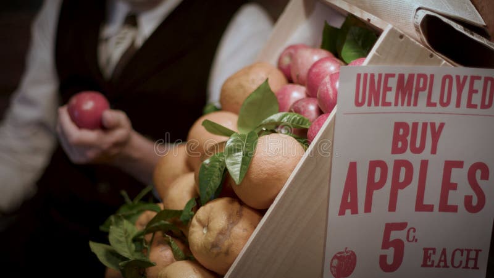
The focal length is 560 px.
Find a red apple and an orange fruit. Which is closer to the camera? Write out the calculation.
Red apple: pixel (87, 109), depth ≈ 107.3 cm
Orange fruit: pixel (221, 232), depth ≈ 61.7 cm
Comparison: 61.7 < 107.3
Closer to the camera: orange fruit
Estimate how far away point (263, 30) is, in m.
1.17
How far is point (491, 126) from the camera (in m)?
0.60
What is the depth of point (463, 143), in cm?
60.8
